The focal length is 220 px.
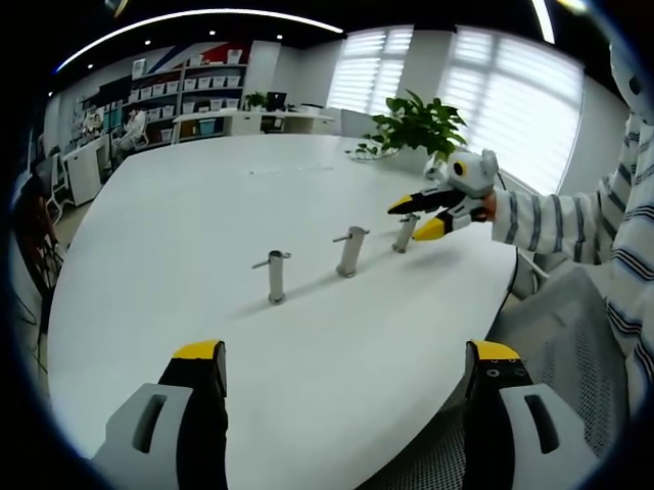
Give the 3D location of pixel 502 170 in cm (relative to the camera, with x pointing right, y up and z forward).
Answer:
(170.7, 84.1, 172.2)

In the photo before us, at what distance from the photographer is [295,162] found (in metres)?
0.62

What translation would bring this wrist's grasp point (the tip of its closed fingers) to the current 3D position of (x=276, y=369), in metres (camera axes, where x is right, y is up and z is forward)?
(-0.061, -0.047, 0.050)

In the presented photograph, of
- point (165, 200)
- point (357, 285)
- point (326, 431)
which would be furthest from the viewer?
point (165, 200)

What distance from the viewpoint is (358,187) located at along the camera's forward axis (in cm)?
54.9

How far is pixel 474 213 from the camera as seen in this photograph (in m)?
0.30

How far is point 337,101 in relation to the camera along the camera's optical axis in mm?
3453

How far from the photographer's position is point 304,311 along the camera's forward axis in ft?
0.73

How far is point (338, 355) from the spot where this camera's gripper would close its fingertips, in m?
0.09

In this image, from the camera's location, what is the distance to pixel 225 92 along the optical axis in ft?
10.95

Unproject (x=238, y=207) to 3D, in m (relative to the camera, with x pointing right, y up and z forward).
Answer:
(-0.186, 0.077, 0.355)

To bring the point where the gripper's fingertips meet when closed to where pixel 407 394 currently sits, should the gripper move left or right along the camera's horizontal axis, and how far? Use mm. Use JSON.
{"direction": "right", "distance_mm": 59}

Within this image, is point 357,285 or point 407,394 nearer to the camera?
point 407,394

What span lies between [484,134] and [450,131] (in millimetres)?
1766

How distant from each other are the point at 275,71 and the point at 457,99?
4407 mm

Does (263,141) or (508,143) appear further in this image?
(508,143)

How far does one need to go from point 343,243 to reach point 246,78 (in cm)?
544.6

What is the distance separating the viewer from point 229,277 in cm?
23.3

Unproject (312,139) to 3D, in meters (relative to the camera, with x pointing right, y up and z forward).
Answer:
(-0.153, 0.575, 1.012)

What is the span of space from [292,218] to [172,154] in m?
0.66

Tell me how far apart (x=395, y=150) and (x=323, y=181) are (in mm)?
446

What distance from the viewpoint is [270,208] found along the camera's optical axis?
0.37 meters

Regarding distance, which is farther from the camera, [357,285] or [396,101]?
[396,101]

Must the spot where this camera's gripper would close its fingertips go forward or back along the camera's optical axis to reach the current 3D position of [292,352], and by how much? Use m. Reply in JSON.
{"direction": "forward", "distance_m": 0.067}

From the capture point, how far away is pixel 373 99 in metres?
2.84

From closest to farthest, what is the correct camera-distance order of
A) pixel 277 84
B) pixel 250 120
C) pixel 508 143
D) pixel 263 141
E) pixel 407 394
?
pixel 407 394, pixel 263 141, pixel 508 143, pixel 250 120, pixel 277 84

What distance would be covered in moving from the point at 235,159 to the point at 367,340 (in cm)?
62.7
